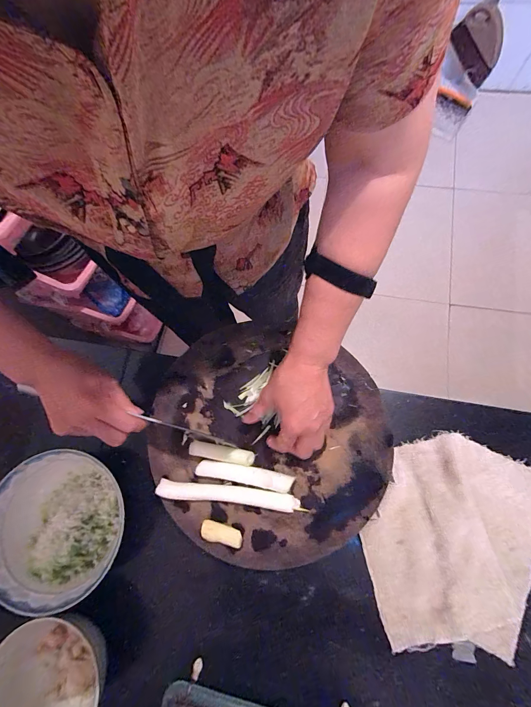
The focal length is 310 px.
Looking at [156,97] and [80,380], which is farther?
[80,380]

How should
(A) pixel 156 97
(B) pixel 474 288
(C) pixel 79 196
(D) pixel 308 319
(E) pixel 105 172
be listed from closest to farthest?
(A) pixel 156 97, (E) pixel 105 172, (C) pixel 79 196, (D) pixel 308 319, (B) pixel 474 288

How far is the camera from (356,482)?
0.433 metres

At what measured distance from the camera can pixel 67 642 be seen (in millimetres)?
433

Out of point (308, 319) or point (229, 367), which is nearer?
point (308, 319)

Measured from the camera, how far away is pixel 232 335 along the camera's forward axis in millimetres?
504

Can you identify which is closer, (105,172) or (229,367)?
(105,172)

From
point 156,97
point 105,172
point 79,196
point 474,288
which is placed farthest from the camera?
point 474,288

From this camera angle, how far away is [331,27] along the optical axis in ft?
0.533

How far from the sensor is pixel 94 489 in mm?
459

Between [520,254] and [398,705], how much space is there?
1.625 meters

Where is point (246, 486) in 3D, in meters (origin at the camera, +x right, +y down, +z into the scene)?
(-0.027, 0.190, 0.436)

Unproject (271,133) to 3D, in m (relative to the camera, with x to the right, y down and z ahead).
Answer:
(0.004, -0.149, 0.207)

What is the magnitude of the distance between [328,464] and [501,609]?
0.286m

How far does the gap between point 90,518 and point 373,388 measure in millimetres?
459

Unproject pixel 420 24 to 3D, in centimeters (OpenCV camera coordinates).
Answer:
(9.1, -19.3, 17.9)

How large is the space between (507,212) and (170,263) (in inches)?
70.11

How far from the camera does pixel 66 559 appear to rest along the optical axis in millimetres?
422

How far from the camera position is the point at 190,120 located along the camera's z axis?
0.184 meters

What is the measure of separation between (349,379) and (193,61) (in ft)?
1.315

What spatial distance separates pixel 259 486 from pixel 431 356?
3.733ft

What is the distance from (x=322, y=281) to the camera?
12.86 inches

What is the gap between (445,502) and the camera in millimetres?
441
